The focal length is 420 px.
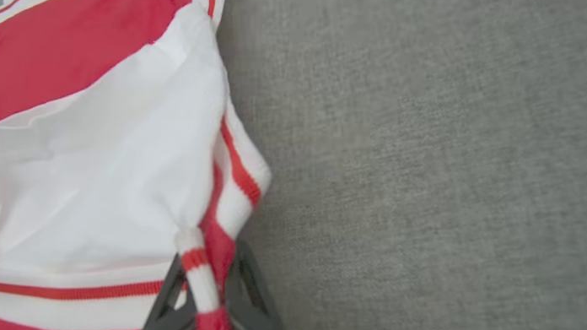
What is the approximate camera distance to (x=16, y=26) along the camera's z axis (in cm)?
22.0

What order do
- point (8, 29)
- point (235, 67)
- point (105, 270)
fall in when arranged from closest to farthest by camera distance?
1. point (105, 270)
2. point (235, 67)
3. point (8, 29)

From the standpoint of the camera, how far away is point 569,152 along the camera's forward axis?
11.9cm

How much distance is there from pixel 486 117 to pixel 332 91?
4.5 centimetres

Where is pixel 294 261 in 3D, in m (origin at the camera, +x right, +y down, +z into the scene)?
(0.000, 0.029, 0.127)

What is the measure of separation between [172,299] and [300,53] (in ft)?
0.35

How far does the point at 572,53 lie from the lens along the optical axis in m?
0.13

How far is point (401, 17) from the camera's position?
5.93 inches

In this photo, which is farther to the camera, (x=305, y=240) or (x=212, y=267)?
(x=305, y=240)

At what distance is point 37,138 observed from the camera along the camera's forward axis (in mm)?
141

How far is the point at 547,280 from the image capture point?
10.8 cm

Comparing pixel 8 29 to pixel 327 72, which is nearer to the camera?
pixel 327 72

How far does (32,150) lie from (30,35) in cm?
10.7

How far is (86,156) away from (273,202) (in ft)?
0.24

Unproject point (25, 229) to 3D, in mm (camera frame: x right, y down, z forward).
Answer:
(-99, 24, 138)

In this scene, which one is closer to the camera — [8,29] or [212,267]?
[212,267]

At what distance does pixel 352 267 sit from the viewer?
12.2 centimetres

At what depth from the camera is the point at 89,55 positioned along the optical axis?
0.599 feet

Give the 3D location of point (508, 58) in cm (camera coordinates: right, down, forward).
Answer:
(6.0, -3.0, 13.4)

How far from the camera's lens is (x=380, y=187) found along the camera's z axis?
5.07 inches

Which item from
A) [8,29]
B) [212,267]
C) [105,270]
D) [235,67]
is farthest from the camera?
[8,29]

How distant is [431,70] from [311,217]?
58mm

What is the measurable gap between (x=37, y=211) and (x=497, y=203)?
14.9 centimetres
